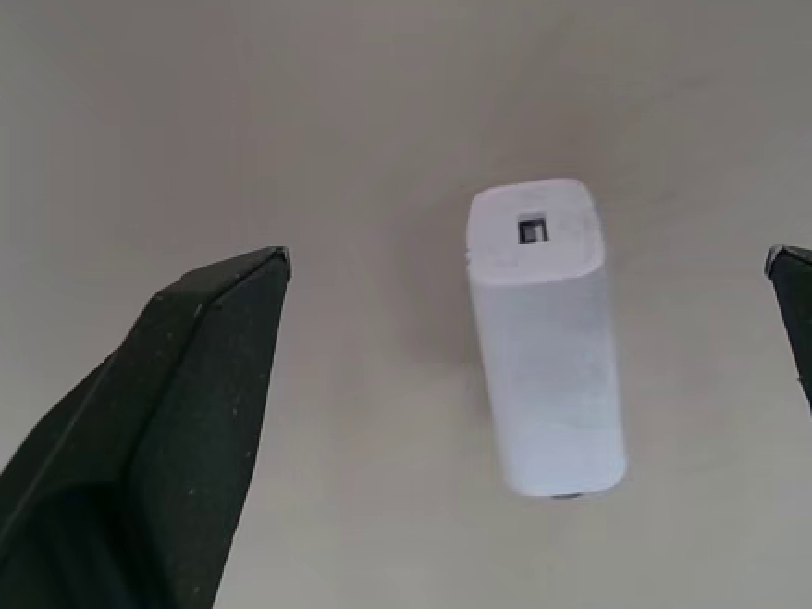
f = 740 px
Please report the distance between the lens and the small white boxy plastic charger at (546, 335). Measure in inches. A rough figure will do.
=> 4
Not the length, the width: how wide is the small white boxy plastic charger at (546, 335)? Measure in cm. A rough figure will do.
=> 2
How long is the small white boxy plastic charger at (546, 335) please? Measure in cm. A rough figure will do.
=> 5
